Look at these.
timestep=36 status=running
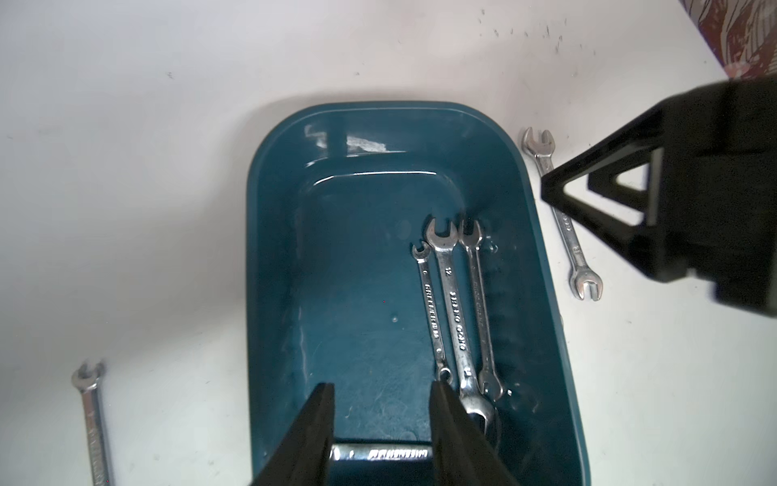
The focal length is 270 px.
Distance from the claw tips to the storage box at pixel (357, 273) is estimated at 11.3 cm.
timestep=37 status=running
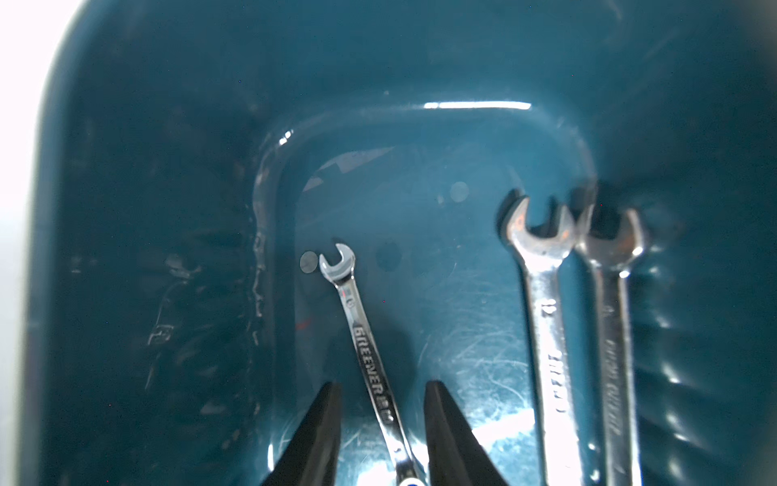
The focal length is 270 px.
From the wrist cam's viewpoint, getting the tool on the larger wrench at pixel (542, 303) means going up.
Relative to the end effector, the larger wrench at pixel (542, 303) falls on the right.
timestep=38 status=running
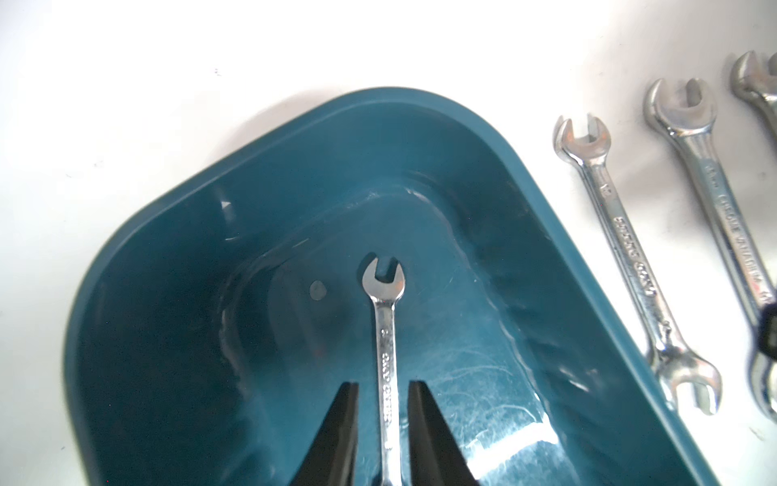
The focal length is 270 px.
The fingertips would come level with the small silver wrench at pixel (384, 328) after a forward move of 4.3 cm.
